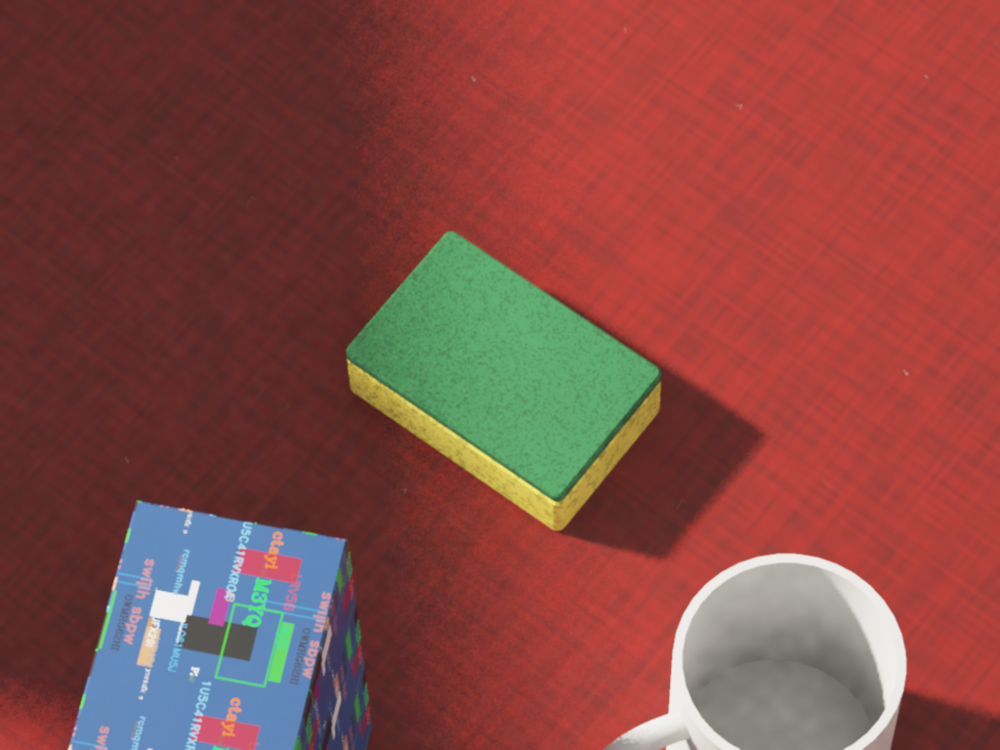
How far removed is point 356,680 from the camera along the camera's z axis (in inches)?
50.95

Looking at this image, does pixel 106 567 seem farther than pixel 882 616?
Yes

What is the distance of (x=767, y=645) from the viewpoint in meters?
1.35

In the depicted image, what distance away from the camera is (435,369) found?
4.546ft

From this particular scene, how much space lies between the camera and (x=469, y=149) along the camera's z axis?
1.46 meters

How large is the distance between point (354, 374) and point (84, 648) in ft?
0.46

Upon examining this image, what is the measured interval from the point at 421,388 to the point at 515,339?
0.128ft

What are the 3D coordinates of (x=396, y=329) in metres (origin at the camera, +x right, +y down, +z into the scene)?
(-0.037, -0.016, 1.393)

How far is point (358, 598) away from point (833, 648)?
0.568ft

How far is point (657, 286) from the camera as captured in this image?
1.44 m

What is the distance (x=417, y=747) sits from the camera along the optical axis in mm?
1357

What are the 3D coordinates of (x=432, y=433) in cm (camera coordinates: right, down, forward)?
(-2.5, 2.1, 139.5)

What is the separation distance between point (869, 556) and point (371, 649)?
183mm

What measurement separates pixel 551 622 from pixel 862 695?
0.378 ft

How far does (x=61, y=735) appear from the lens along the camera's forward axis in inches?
53.57

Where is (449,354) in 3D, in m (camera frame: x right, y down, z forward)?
(-0.018, -0.007, 1.388)

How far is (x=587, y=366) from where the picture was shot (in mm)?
1385

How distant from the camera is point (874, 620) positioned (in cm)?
128.9

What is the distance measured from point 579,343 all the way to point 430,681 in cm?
13.4
